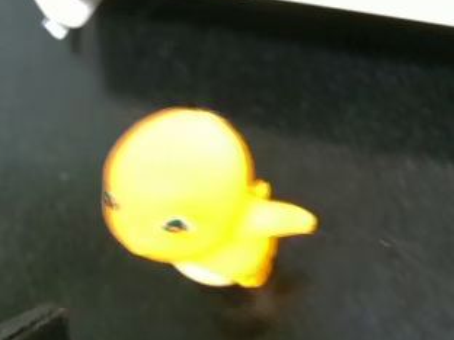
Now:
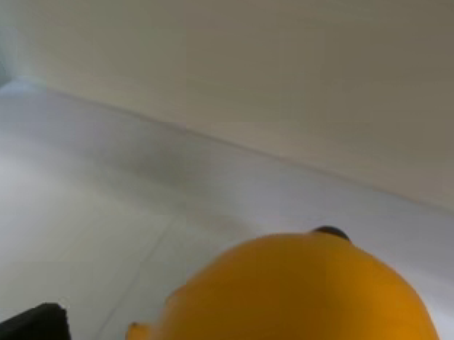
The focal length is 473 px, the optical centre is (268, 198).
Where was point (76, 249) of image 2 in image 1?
out of view
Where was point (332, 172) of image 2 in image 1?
out of view
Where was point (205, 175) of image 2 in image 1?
out of view
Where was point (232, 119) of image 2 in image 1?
out of view
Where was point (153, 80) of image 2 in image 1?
out of view
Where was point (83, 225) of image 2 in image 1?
out of view
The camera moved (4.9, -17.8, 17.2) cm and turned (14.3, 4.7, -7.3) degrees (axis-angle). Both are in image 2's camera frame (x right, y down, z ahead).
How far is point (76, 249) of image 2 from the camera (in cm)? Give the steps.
Match in image 1: out of view, so can't triangulate
Estimated depth ≈ 23.4 cm
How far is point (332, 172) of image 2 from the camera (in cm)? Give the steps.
Match in image 1: out of view, so can't triangulate
Estimated depth ≈ 26.8 cm
